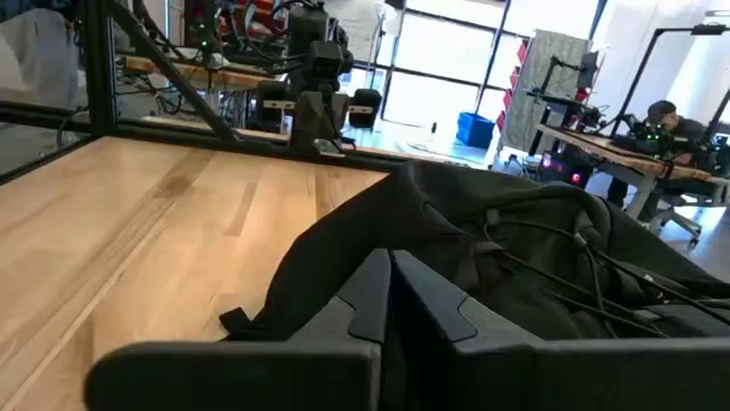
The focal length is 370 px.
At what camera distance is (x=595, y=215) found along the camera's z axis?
0.274 meters

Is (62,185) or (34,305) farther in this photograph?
(62,185)

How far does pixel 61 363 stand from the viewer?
0.240 meters

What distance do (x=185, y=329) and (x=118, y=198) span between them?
0.235 meters

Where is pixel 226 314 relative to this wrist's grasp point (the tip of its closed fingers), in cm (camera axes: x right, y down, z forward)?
(-12.3, 7.0, 19.4)

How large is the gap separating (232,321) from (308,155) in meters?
0.411

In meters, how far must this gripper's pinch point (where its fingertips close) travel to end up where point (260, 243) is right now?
0.321

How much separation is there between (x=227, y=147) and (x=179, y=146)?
7.7 centimetres

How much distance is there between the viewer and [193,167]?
1.806 ft

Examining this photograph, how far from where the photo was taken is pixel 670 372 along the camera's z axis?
3.4 cm

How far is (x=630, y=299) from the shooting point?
0.784 feet

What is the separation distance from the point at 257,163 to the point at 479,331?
590 mm

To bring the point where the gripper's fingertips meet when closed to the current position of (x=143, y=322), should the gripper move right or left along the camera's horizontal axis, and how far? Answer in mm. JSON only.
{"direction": "left", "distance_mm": 180}

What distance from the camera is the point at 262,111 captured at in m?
0.546

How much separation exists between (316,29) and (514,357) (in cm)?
57.2

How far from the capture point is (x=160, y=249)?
0.364 metres

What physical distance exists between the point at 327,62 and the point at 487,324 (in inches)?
20.55

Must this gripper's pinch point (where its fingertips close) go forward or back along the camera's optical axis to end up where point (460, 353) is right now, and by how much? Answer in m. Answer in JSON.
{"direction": "back", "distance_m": 0.054}

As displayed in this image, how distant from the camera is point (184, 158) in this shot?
575mm

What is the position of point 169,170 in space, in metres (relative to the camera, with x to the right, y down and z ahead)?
(-0.278, -0.051, 0.527)

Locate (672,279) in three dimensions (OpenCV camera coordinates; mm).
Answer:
(224, 53, 265)

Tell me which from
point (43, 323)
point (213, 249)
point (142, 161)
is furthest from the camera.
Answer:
point (142, 161)

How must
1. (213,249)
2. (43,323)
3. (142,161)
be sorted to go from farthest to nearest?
(142,161) > (213,249) > (43,323)

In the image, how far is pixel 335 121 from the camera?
0.556 meters

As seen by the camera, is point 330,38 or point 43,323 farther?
point 330,38

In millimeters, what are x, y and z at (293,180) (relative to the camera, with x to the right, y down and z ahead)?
(-108, -40, 574)
